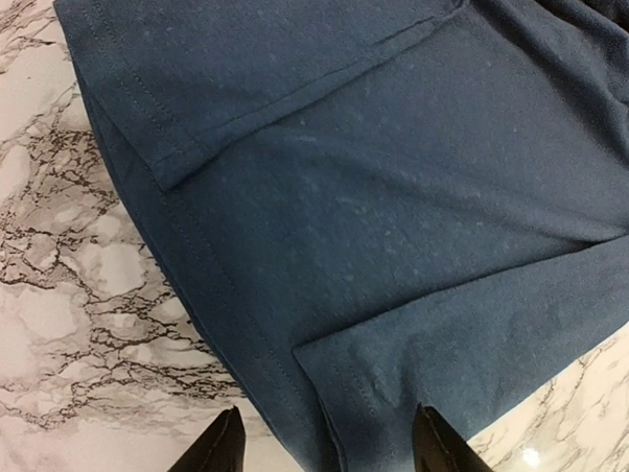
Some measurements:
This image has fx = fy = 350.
Operator: Estimate the distance between the camera and the spot at pixel (31, 159). Use inches.
Robot: roughly 4.7 inches
Operator: Give me the direct distance from the spot at pixel (427, 103) to the spot at pixel (552, 211). Use inches.
Robot: roughly 3.7 inches
Operator: Work out how far the spot at pixel (219, 46) is from the camera's viewpoint. Use inches.
Robot: roughly 5.2 inches
Operator: Does the gap between the lens and the spot at pixel (476, 384) exceed 10 inches?
Robot: no
Operator: Find out if the spot at pixel (552, 211) is farther than 10 inches from the camera
Robot: no
Operator: How far away does the spot at pixel (216, 354) sit from the point where this was shot? Use inches.
Robot: roughly 5.3 inches
Operator: Please report the distance between the lens and the spot at pixel (427, 103). Use inches.
Robot: roughly 5.9 inches
